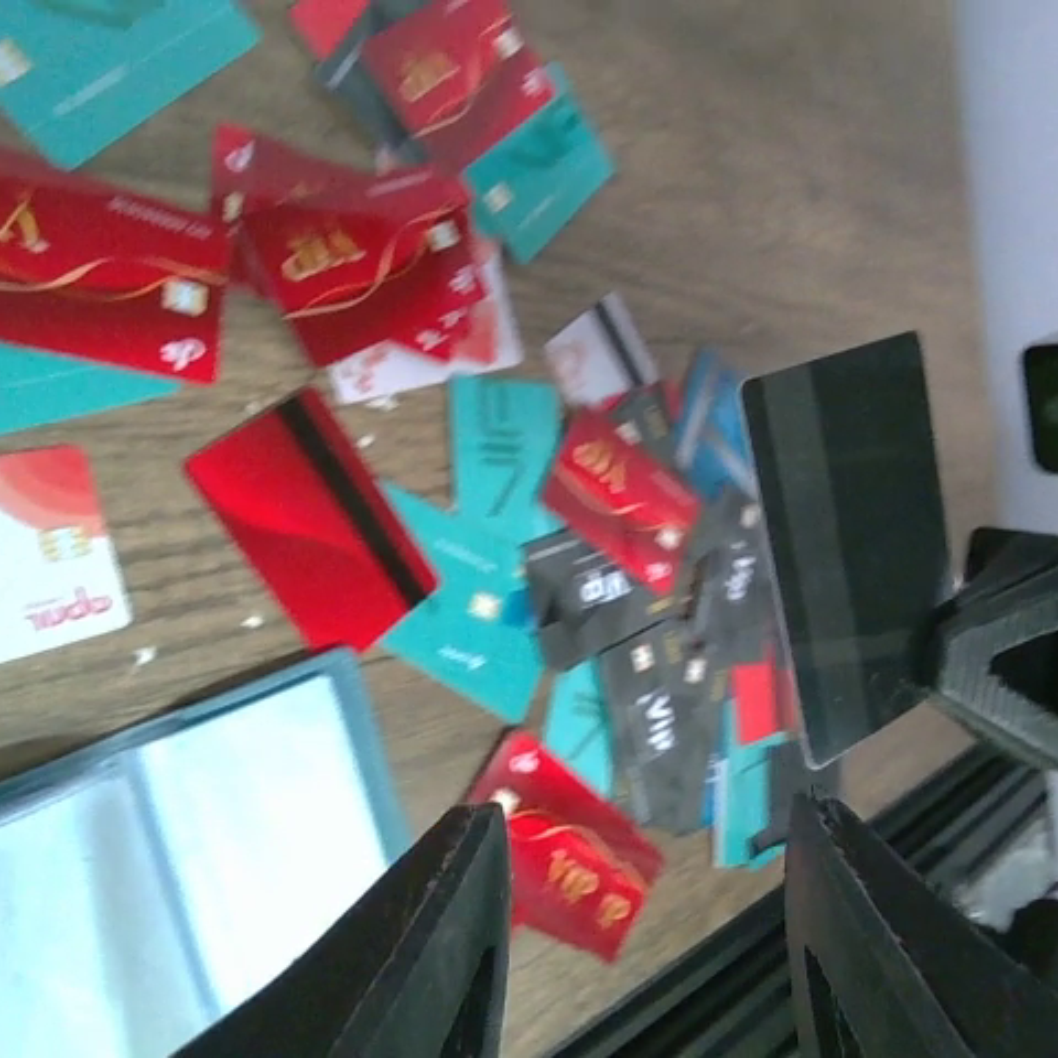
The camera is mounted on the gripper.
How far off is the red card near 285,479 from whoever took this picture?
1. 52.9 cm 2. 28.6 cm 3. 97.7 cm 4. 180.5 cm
2
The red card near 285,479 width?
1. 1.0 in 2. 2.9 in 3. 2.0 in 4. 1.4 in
3
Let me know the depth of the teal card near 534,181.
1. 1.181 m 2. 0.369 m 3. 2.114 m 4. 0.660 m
2
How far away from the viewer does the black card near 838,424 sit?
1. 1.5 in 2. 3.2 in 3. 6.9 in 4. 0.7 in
3
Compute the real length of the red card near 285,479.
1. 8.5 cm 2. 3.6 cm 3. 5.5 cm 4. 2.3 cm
1
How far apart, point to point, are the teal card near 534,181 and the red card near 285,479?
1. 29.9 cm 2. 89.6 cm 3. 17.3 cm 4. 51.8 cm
3
